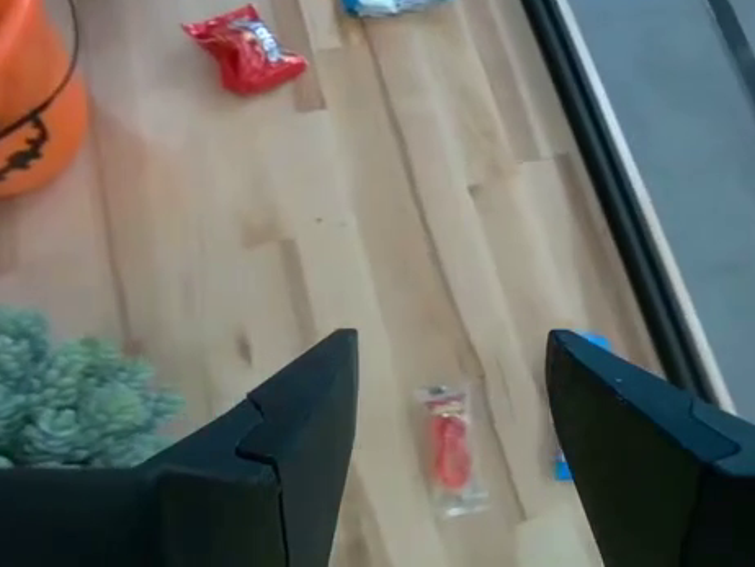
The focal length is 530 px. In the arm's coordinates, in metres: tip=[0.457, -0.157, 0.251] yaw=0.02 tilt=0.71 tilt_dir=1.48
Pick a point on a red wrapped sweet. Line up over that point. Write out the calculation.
Red wrapped sweet: at (451, 450)
Going straight down, the gripper lands at: (396, 431)
Gap right in the picture ≈ 0.037 m
Gap up in the picture ≈ -0.012 m
Picture right, in the arm's axes = (cos(yaw), sin(yaw)) = (cos(0.02), sin(0.02)) = (1.000, 0.020)
Picture up, in the arm's axes = (-sin(yaw), cos(yaw)) = (-0.020, 1.000)
Move = gap right × picture right + gap up × picture up = 0.037 × (1.000, 0.020) + (-0.012) × (-0.020, 1.000) = (0.037, -0.011) m
Goal = tip + move = (0.457, -0.157) + (0.037, -0.011) = (0.494, -0.168) m
Length of the move = √(0.037² + (-0.011)²) = 0.039 m
Already lined up (within 0.02 m)? 0.039 ≥ 0.02, so no
